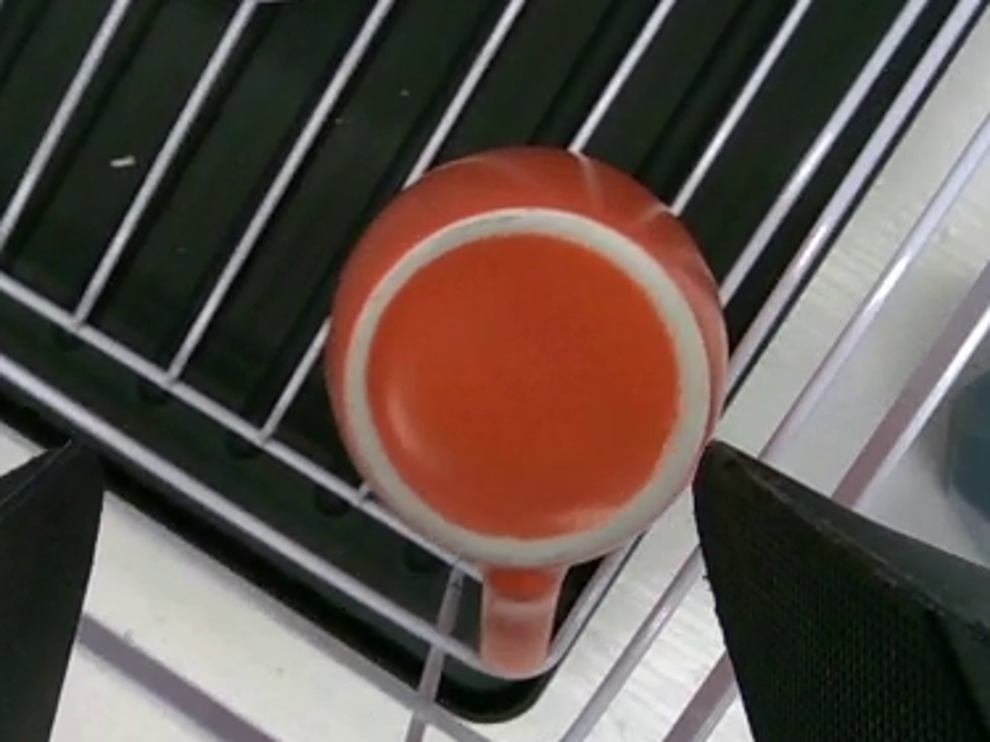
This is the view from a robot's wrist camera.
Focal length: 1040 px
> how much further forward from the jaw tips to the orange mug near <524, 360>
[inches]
0.6 in
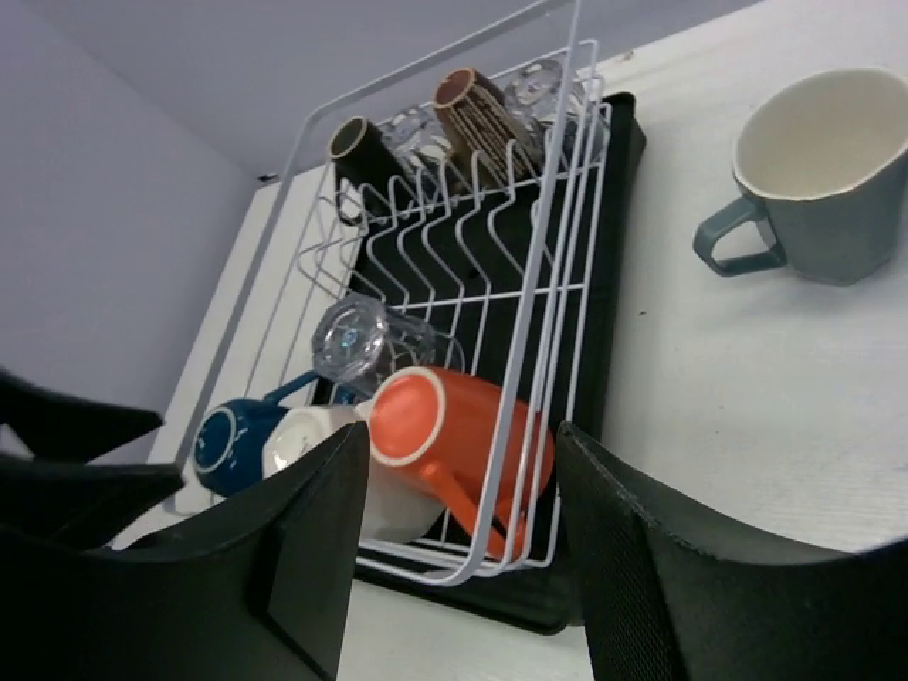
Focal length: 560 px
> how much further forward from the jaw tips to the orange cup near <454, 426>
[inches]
2.9 in
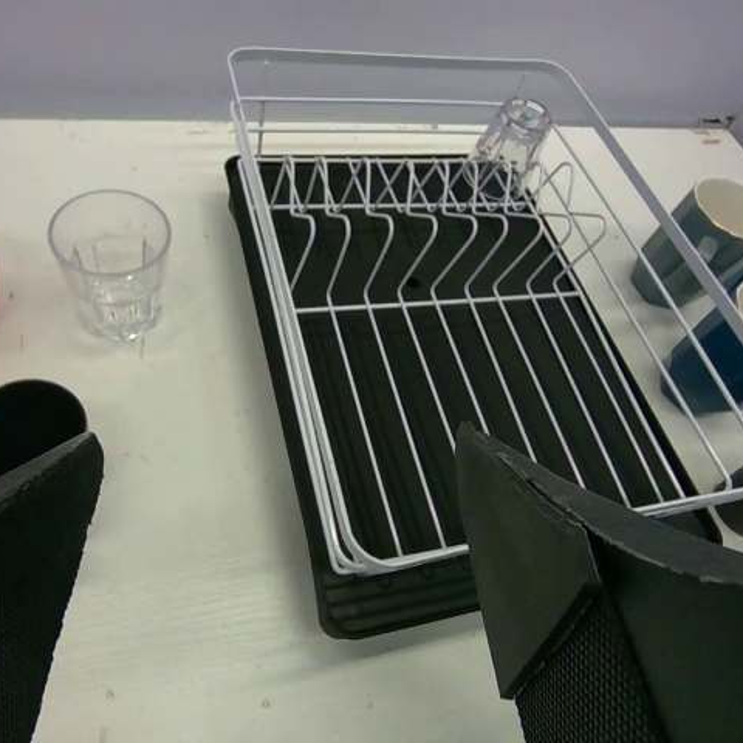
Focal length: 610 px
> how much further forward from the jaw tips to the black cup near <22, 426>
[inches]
5.6 in
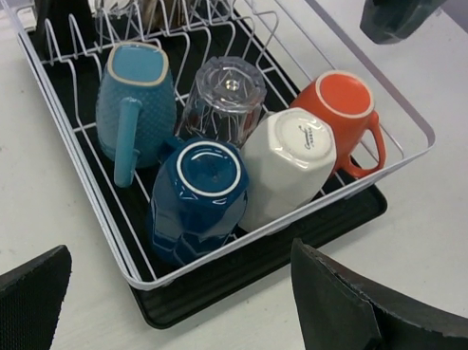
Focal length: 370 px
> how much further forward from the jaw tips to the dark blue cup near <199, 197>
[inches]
3.9 in
